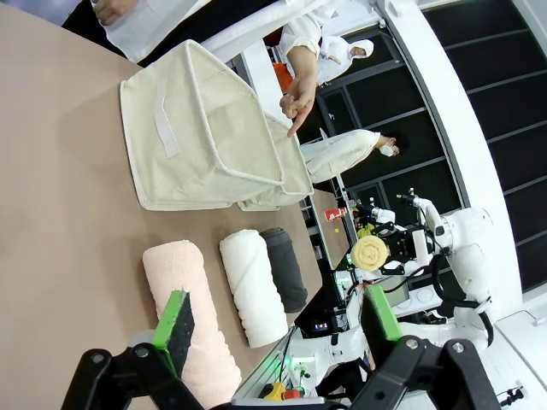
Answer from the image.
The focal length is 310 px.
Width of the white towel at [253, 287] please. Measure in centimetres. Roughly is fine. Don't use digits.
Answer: Eight centimetres.
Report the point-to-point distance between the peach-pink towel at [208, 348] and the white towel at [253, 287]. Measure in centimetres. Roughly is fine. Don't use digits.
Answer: Twenty centimetres.
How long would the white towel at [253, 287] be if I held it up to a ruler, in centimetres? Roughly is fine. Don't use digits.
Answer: Twenty-one centimetres.
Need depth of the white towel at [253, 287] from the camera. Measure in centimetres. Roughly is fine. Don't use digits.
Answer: Fifty-three centimetres.
